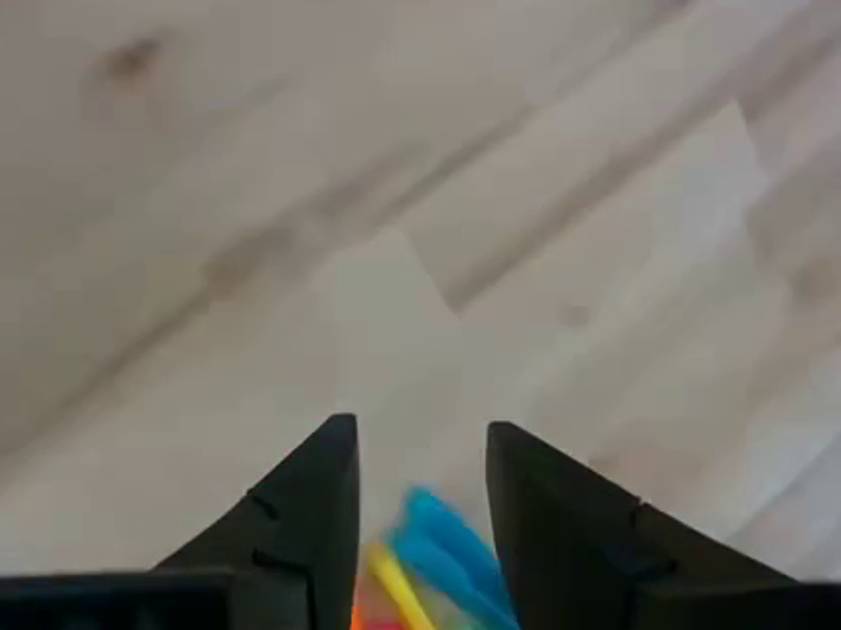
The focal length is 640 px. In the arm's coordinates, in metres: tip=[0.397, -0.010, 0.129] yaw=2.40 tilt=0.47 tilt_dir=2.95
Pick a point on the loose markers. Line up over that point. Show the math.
Loose markers: pixel (413, 601)
Going straight down, the gripper lands at: (267, 357)
Offset right in the image ≈ 0.053 m
Offset up in the image ≈ -0.096 m
Image right, in the arm's axes = (cos(yaw), sin(yaw)) = (cos(2.40), sin(2.40)) = (-0.737, 0.675)
Image up, in the arm's axes = (-sin(yaw), cos(yaw)) = (-0.675, -0.737)
Move = offset right × image right + offset up × image up = 0.053 × (-0.737, 0.675) + (-0.096) × (-0.675, -0.737) = (0.026, 0.107) m
New position = tip + move = (0.397, -0.010) + (0.026, 0.107) = (0.423, 0.097) m
Length of the move = √(0.026² + 0.107²) = 0.110 m
Lined up already (within 0.02 m)? 0.110 ≥ 0.02, so no
